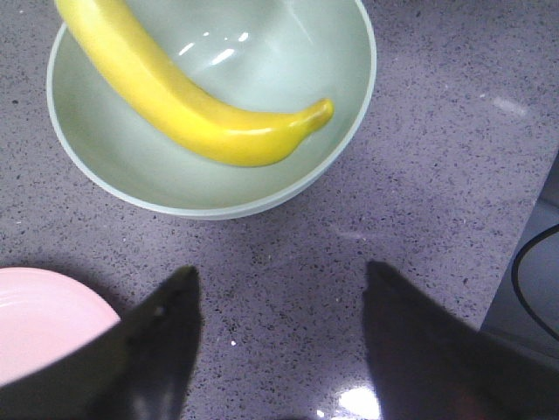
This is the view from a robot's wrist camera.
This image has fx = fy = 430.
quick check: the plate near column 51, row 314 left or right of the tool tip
left
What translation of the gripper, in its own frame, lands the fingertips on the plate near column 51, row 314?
left by 15.3 centimetres; down by 10.9 centimetres; forward by 15.3 centimetres
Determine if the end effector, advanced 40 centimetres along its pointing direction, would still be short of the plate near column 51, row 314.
no
